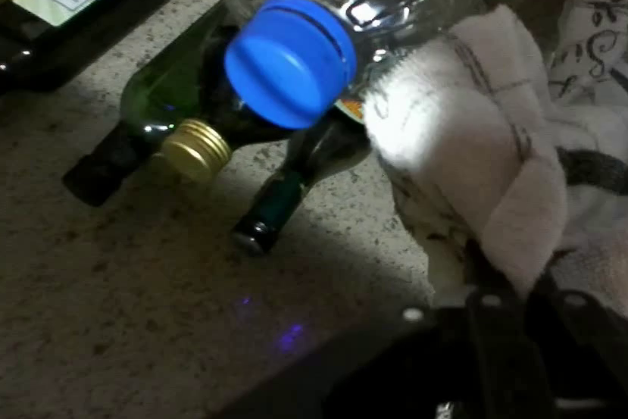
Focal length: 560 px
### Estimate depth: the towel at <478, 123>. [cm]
Close to 15.2 centimetres.

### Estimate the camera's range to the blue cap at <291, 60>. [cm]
I'd say 18.4 centimetres.

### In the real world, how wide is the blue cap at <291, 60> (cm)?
3.9 centimetres

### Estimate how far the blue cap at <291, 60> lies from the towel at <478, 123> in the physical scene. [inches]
It's about 2.8 inches.

